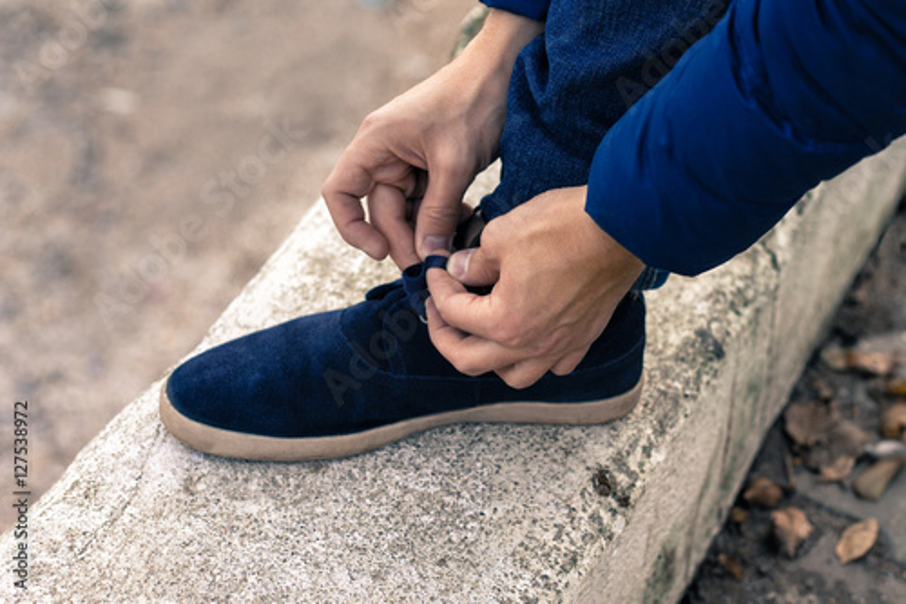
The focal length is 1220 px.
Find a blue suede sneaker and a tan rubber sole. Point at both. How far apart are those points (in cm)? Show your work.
Blue suede sneaker: pixel (379, 383), depth ≈ 71.9 cm
Tan rubber sole: pixel (386, 432), depth ≈ 73.0 cm
Offset across the image ≈ 3.0 cm
Depth offset = 73.0 − 71.9 = 1.1 cm
Distance = √(offset across the image² + depth offset²) = √(3.0² + 1.1²) = 3.2 cm
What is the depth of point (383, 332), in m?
0.716
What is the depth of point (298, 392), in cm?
72.0
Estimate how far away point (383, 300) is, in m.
0.720
